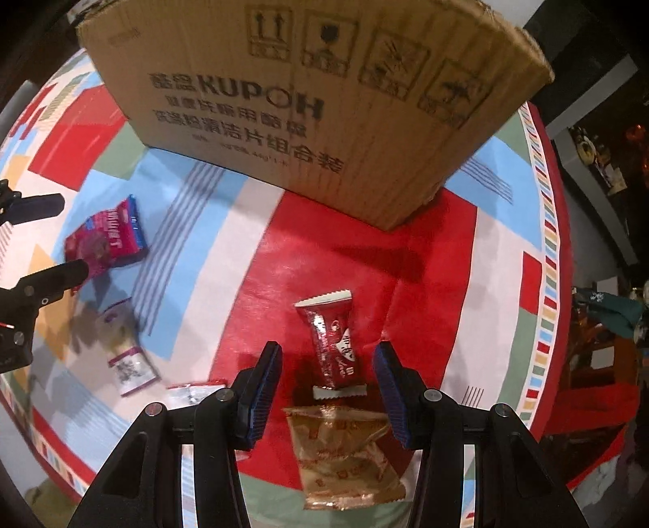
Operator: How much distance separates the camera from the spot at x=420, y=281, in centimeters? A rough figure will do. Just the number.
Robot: 17
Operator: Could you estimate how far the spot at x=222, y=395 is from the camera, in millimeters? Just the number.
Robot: 71
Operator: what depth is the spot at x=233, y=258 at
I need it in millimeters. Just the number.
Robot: 157
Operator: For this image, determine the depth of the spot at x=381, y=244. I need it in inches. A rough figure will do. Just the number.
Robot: 7
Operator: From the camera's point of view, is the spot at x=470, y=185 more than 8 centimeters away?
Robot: Yes.
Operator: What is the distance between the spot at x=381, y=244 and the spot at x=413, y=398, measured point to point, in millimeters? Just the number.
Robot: 117
